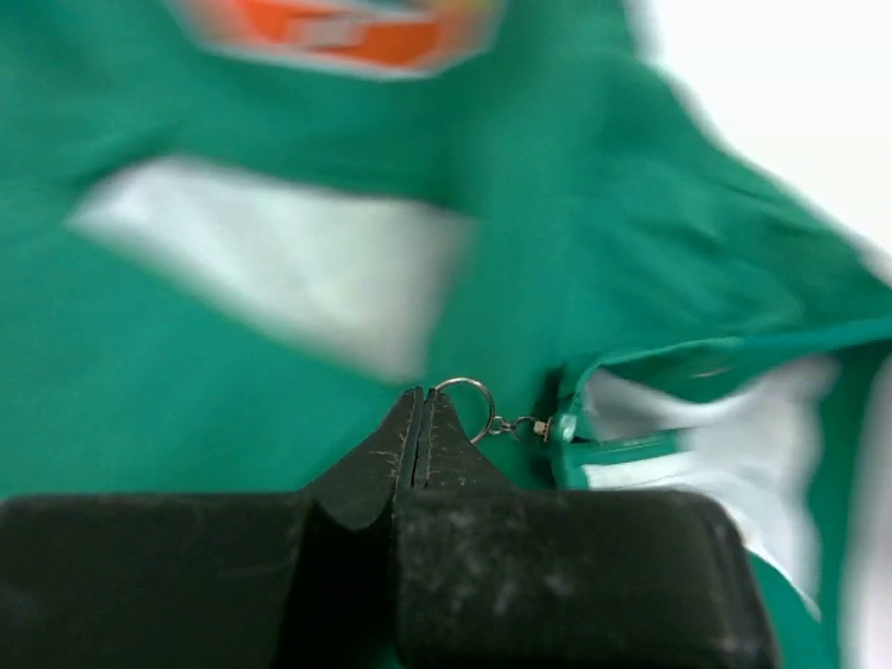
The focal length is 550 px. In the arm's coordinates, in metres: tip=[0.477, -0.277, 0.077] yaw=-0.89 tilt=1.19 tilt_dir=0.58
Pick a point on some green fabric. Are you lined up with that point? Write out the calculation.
Green fabric: at (627, 240)
Where the gripper would land if lowered vertically: (394, 433)
Gap right in the picture ≈ 0.095 m
Gap up in the picture ≈ 0.079 m
Picture right, in the arm's axes = (cos(yaw), sin(yaw)) = (cos(-0.89), sin(-0.89)) = (0.629, -0.777)
Picture up, in the arm's axes = (-sin(yaw), cos(yaw)) = (0.777, 0.629)
Move = gap right × picture right + gap up × picture up = 0.095 × (0.629, -0.777) + 0.079 × (0.777, 0.629) = (0.121, -0.024) m
Goal = tip + move = (0.477, -0.277) + (0.121, -0.024) = (0.598, -0.301) m
Distance to move = √(0.121² + (-0.024)²) = 0.123 m
Lined up (within 0.02 m)? 0.123 ≥ 0.02, so no
